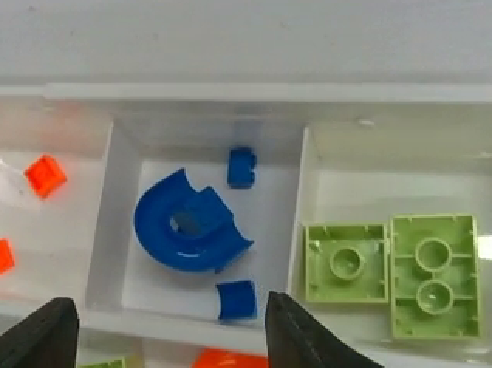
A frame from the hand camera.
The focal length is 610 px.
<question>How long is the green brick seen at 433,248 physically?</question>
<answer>around 4.6 centimeters</answer>
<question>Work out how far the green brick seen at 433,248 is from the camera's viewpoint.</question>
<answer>23.2 centimeters.</answer>
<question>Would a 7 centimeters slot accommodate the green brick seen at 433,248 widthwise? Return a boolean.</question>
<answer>True</answer>
